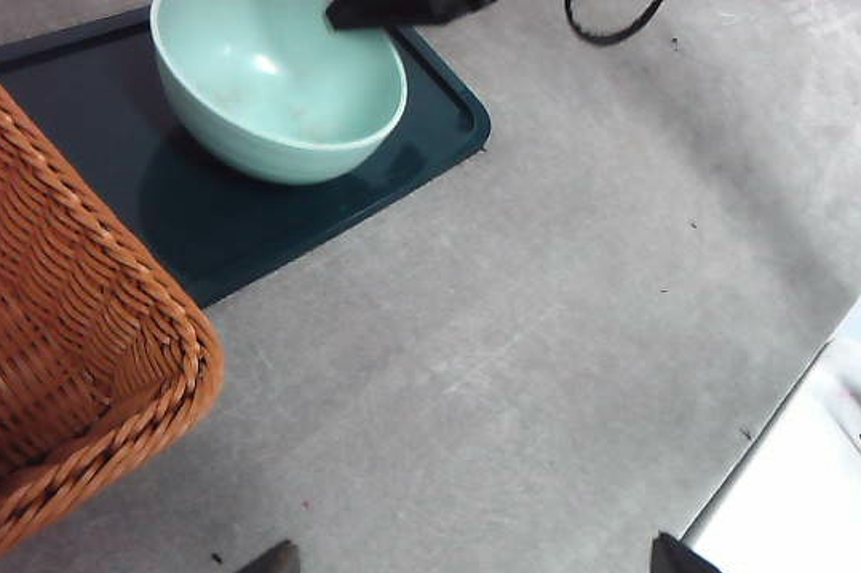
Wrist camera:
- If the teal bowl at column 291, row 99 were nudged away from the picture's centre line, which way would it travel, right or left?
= left
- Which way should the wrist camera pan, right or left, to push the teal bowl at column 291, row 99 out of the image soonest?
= right
